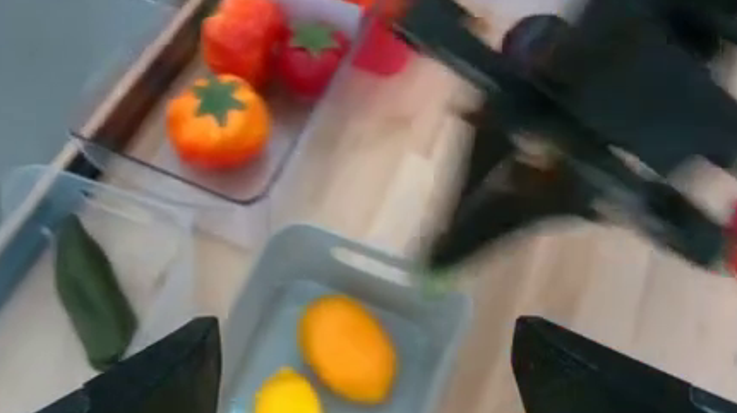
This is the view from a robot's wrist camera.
Copying the photo's arrangement of the orange pepper near [216, 115] and the yellow fruit near [350, 355] onto a shelf, which side would the yellow fruit near [350, 355] occupy, left or right?
right
A list of the two items meant to run from left to right was accidentally written right to left. Which item heads that mistaken list, the orange pepper near [216, 115] or the yellow fruit near [350, 355]?
the yellow fruit
Reading the picture as a north-up map, is the yellow fruit near [350, 355] further north than the orange pepper near [216, 115]?
no
